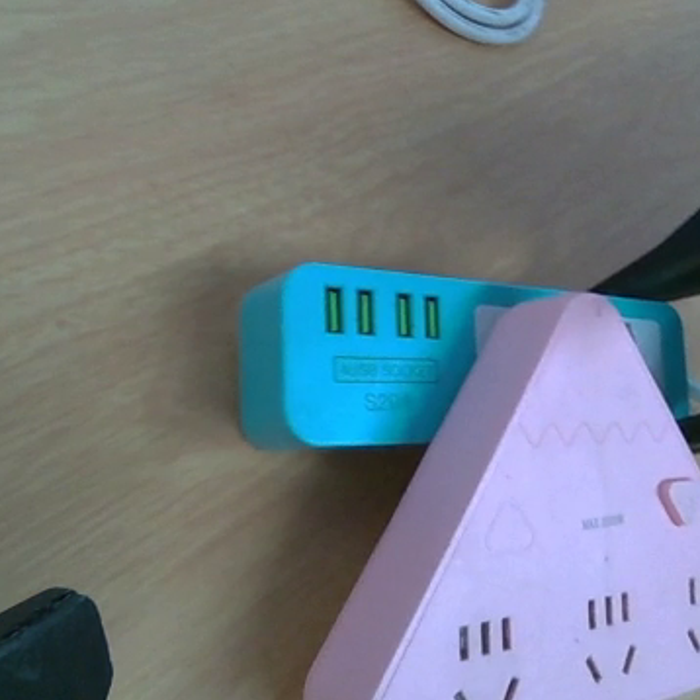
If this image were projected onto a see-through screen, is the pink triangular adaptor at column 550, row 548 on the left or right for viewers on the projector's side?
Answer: right
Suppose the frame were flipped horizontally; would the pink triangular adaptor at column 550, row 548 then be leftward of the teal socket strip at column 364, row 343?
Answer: yes
